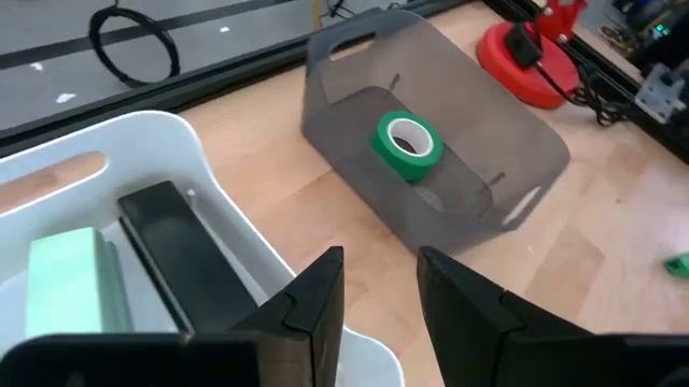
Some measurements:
**Question:** A person stands across from the camera looking straight at it. To that person, is the black stapler located at <178, 252> on the left or right side of the green tape roll? Return JSON.
**Answer:** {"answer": "right"}

**Question:** If the green tape roll were picked up and set down right beside the pale green stapler located at <65, 285>, would it have moved mostly toward the camera or away from the camera? Return JSON.
**Answer:** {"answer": "toward the camera"}

**Question:** Suppose I mirror this picture across its horizontal axis. Would the pale green stapler located at <65, 285> then appear on the right or left? Return JSON.
**Answer:** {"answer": "left"}

**Question:** To start with the rightmost of the two items in the image, which should the arm pick up, the green tape roll or the pale green stapler located at <65, 285>? Return JSON.
**Answer:** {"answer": "the green tape roll"}

**Question:** If I pad the canvas so the white bin located at <162, 148> ends up centred, which side needs the extra padding, right or left? Return JSON.
**Answer:** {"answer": "left"}

**Question:** If the pale green stapler located at <65, 285> and the green tape roll swapped places, would the pale green stapler located at <65, 285> end up farther from the camera than it is now? Return JSON.
**Answer:** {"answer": "yes"}

